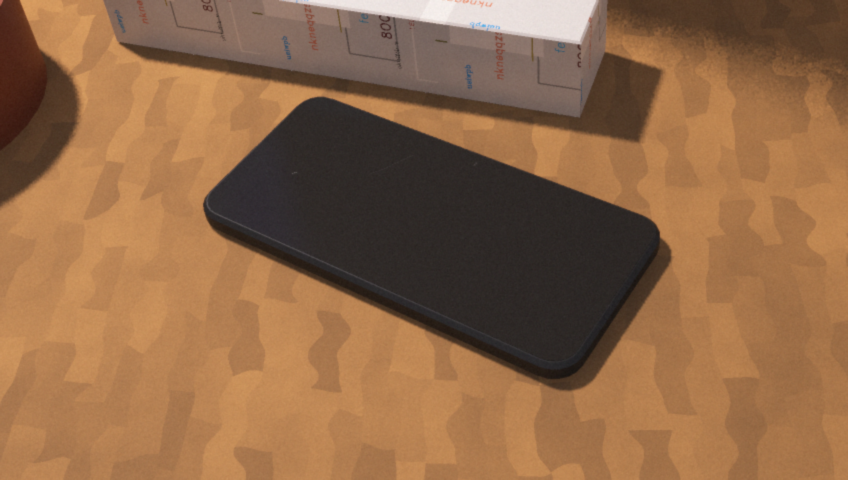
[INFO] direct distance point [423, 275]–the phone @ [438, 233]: 19mm
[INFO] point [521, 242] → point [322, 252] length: 67mm
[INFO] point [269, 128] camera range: 460mm
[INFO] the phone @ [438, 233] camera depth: 404mm
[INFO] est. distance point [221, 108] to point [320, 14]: 55mm
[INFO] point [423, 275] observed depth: 392mm
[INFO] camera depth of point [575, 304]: 379mm
